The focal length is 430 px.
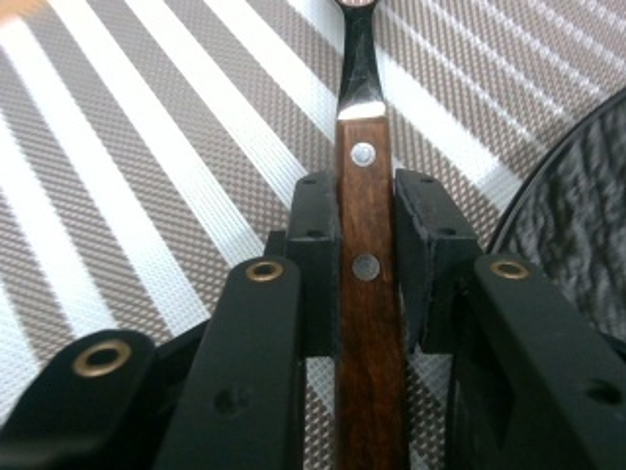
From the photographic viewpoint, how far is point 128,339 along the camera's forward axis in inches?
2.56

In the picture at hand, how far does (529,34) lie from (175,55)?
11.9 cm

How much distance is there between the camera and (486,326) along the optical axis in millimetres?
67

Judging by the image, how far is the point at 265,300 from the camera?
69 millimetres

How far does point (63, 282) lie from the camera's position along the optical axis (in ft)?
0.41

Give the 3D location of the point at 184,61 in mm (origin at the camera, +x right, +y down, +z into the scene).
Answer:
(-44, -59, 149)

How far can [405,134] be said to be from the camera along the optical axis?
0.414ft

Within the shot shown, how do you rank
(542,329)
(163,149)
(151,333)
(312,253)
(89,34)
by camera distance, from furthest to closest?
1. (89,34)
2. (163,149)
3. (151,333)
4. (312,253)
5. (542,329)

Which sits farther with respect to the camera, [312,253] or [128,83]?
[128,83]

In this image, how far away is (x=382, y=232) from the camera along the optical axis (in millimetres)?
99

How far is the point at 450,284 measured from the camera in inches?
3.12

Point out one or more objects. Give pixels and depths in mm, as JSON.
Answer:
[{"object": "fork", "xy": [364, 243], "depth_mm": 98}, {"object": "striped placemat", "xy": [122, 196], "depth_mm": 134}]

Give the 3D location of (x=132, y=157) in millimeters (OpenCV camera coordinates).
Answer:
(-57, -24, 138)

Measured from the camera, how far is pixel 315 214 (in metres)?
0.09

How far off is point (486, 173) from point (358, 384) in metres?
0.07

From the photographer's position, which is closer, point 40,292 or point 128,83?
point 40,292

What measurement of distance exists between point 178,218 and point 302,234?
0.06 metres

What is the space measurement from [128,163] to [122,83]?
0.03 meters
